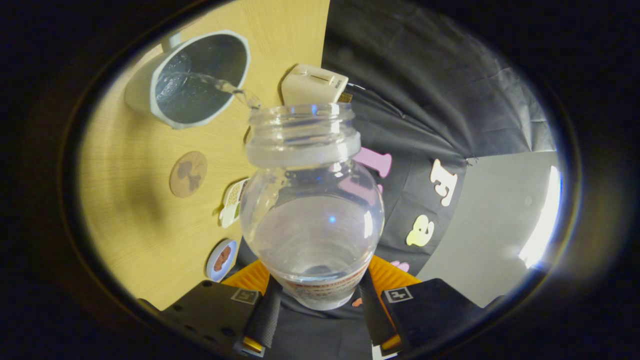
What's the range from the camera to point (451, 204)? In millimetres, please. Approximately 1055 millimetres.
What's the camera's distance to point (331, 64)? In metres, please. Maybe 0.739 metres.
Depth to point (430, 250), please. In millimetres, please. Looks like 1022 millimetres.
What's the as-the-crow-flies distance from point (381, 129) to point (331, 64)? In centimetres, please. I get 59.5 centimetres.
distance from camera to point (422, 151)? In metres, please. The camera is 1.010 metres from point (422, 151).
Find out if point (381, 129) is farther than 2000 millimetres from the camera no
